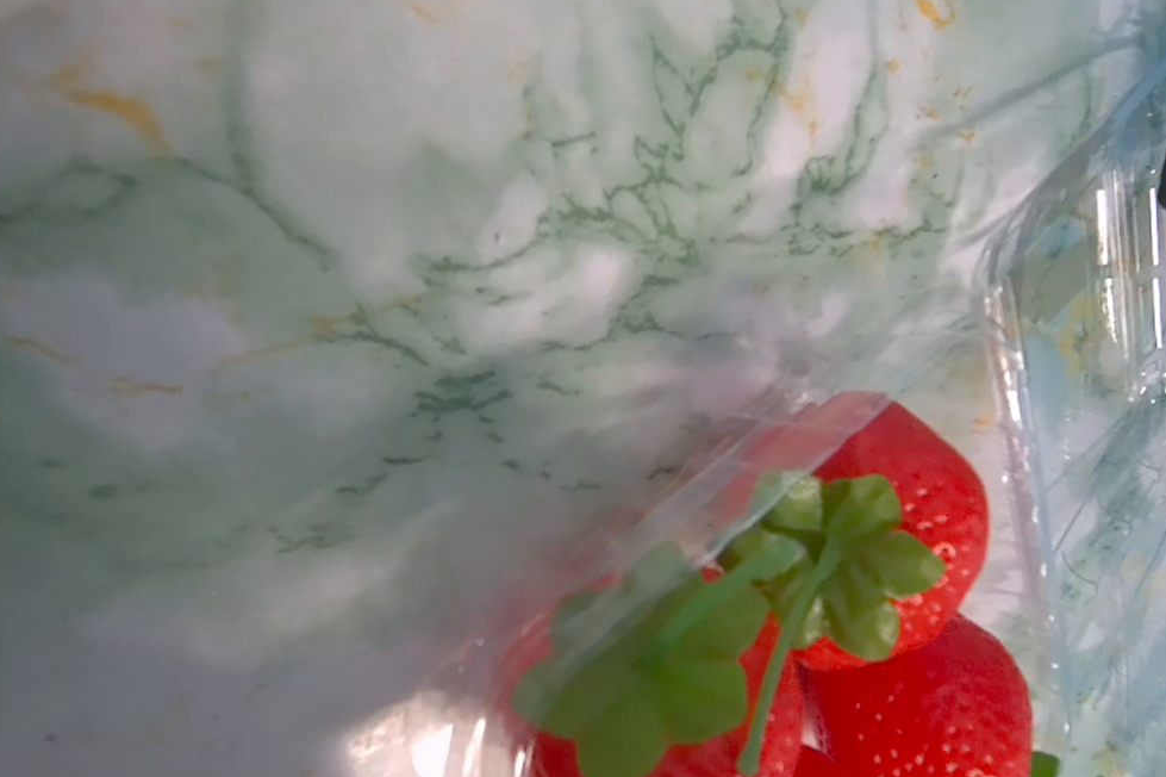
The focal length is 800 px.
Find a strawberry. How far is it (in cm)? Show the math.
Position in the image: (922, 714)
Opposite edges: (847, 771), (1029, 699)
Span in the image = √((1029 − 847)² + (771 − 699)²) = 196 px
Actual span ≈ 3.5 cm
Depth = focal length × actual span ÷ span in the image = 800 × 3.5 ÷ 196 = 14.3 cm
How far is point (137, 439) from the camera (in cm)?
8.8
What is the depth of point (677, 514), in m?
0.131
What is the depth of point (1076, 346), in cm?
19.3
